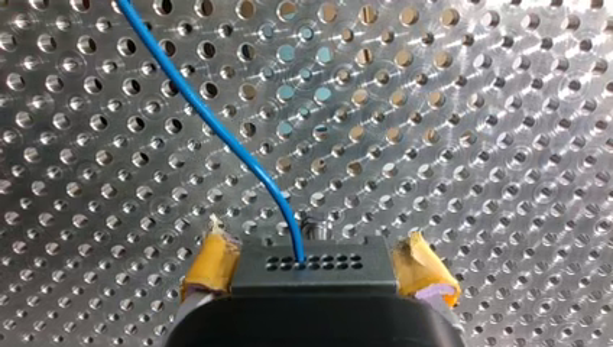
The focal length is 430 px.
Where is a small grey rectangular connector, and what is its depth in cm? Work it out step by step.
Location: (343, 268)
Opposite edges: (237, 266), (390, 265)
Size in pixels = sqrt((390 - 237)^2 + (266 - 265)^2) = 153 px
True size: about 4.3 cm
Distance from the camera = focal length * true size / size in pixels = 430 * 4.3 / 153 = 12.1 cm
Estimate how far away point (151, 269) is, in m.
0.274
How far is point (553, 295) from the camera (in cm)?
28.0
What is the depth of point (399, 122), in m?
0.236
